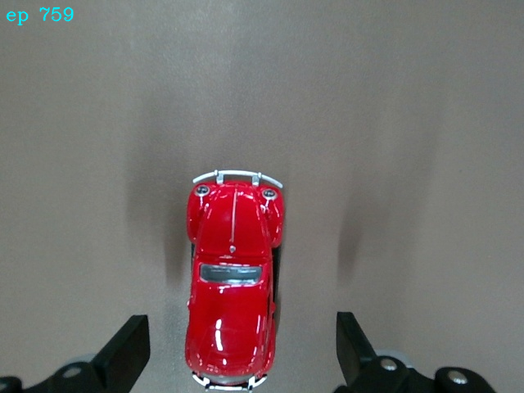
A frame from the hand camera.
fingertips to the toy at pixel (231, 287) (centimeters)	3.6
